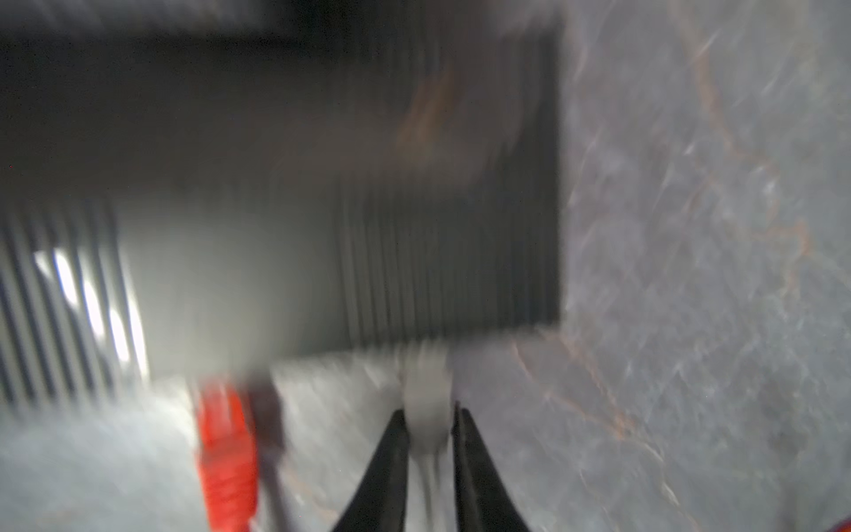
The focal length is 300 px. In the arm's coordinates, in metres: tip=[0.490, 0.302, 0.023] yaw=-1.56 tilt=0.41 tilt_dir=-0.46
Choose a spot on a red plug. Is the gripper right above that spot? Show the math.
Red plug: pixel (224, 428)
Going straight down, the gripper lands at: (426, 426)
Error right in the picture ~ -0.057 m
Error up in the picture ~ 0.006 m
Picture right, in the arm's axes = (cos(yaw), sin(yaw)) = (cos(-1.56), sin(-1.56)) = (0.011, -1.000)
Picture up, in the arm's axes = (-sin(yaw), cos(yaw)) = (1.000, 0.011)
Move = error right * picture right + error up * picture up = -0.057 * (0.011, -1.000) + 0.006 * (1.000, 0.011) = (0.005, 0.057) m
New position = tip + move = (0.490, 0.302) + (0.005, 0.057) = (0.495, 0.359) m
Distance to move = sqrt(0.005**2 + 0.057**2) = 0.057 m
Lined up (within 0.02 m)? 0.057 >= 0.02, so no
